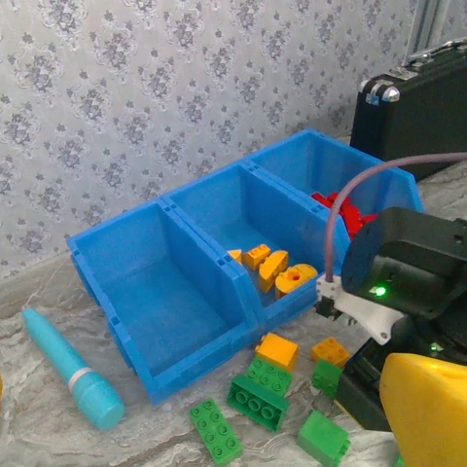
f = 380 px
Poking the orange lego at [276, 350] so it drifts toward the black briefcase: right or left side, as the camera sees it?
left
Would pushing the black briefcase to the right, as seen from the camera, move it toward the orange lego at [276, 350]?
no
